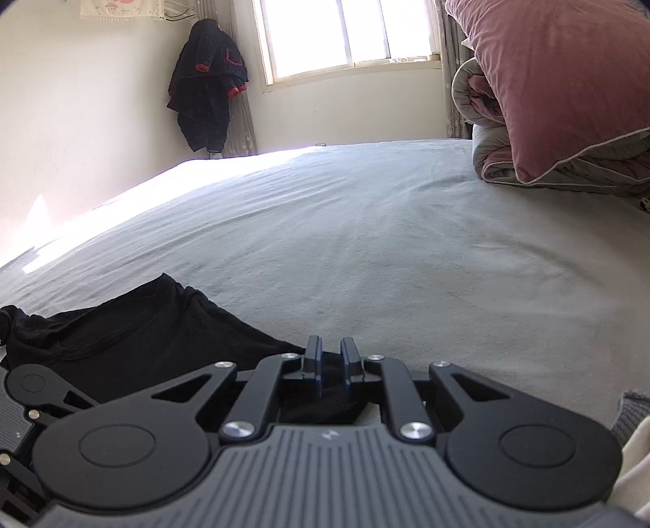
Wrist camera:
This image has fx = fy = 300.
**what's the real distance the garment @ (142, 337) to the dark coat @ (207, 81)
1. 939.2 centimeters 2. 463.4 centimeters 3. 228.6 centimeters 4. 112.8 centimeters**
3. 228.6 centimeters

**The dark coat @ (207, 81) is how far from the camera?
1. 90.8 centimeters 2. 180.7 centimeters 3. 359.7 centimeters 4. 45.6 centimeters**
2. 180.7 centimeters

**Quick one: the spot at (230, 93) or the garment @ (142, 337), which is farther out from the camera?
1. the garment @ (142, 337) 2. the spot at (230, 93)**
2. the spot at (230, 93)

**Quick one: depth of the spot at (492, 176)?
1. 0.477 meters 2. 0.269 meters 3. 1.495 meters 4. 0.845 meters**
1. 0.477 meters

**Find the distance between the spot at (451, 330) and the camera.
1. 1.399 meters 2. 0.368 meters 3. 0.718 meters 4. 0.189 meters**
4. 0.189 meters

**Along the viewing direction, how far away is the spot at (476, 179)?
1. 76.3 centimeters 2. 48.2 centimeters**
2. 48.2 centimeters

